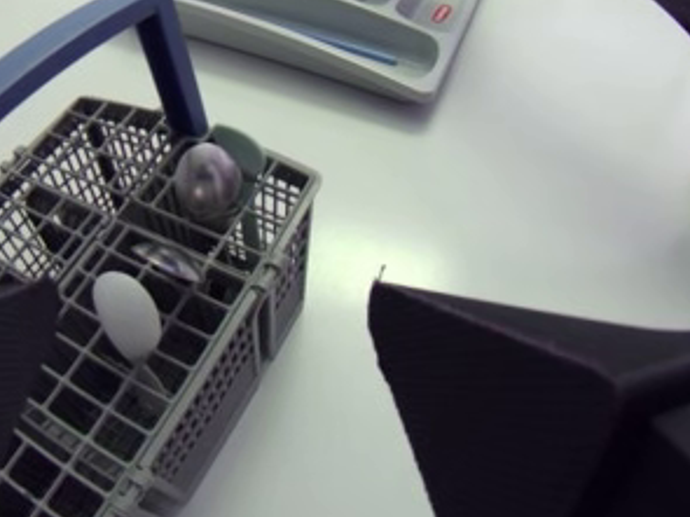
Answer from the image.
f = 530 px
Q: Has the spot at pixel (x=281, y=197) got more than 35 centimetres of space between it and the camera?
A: no
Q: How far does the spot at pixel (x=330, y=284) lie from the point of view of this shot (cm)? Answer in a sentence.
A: In this image, the depth of the spot at pixel (x=330, y=284) is roughly 34.9 centimetres.
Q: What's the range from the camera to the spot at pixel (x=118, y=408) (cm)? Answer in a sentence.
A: The camera is separated from the spot at pixel (x=118, y=408) by 17.7 centimetres.
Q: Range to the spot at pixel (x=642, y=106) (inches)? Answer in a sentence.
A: The spot at pixel (x=642, y=106) is at a depth of 19.0 inches.
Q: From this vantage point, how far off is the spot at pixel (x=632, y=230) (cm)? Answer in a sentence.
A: The spot at pixel (x=632, y=230) has a depth from the camera of 39.3 centimetres.
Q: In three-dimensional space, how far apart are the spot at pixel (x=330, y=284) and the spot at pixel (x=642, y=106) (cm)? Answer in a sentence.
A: The distance of the spot at pixel (x=330, y=284) from the spot at pixel (x=642, y=106) is about 38.9 centimetres.
